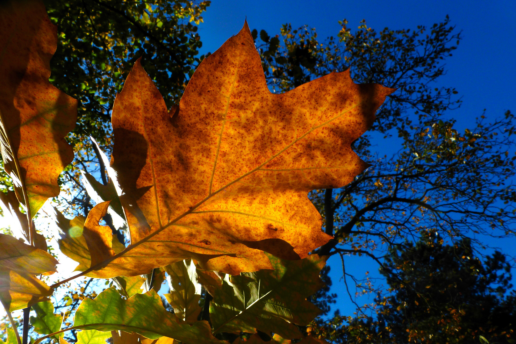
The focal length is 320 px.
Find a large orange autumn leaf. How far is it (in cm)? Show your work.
Pixel: (232, 163)
Edge pixels: (89, 270), (391, 89)
Apparent span = sqrt((391 - 89)^2 + (270 - 89)^2) = 352 px
Physical span: about 16.0 cm
Distance = focal length * physical span / apparent span = 320 * 16.0 / 352 = 14.5 cm
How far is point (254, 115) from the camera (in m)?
0.143
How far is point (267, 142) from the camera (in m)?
0.145
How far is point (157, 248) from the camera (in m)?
0.163
